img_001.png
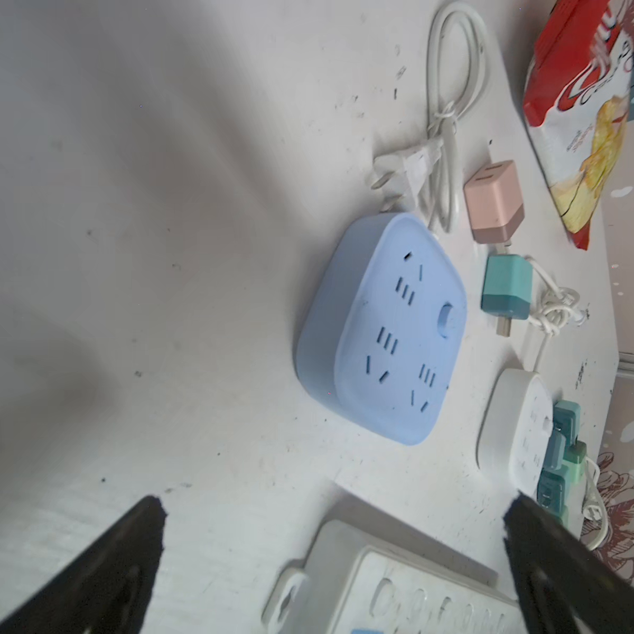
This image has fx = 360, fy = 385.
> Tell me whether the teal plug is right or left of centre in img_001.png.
right
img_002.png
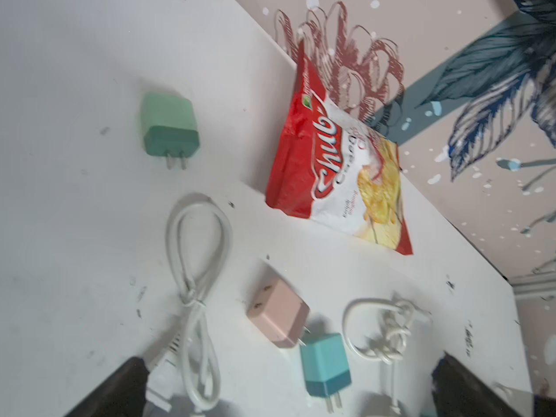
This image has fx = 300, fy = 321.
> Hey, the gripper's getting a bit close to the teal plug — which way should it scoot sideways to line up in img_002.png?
left
